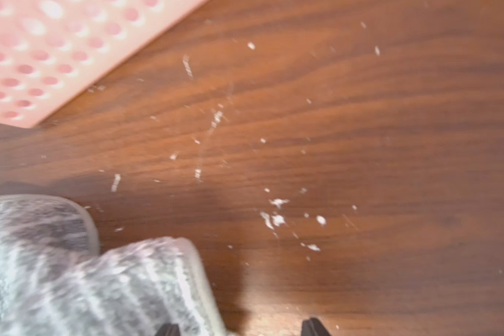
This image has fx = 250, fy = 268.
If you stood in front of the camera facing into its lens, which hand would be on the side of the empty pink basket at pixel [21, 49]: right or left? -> right
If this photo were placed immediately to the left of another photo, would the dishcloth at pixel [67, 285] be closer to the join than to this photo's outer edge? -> no
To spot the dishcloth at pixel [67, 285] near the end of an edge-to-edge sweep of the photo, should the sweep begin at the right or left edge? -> right
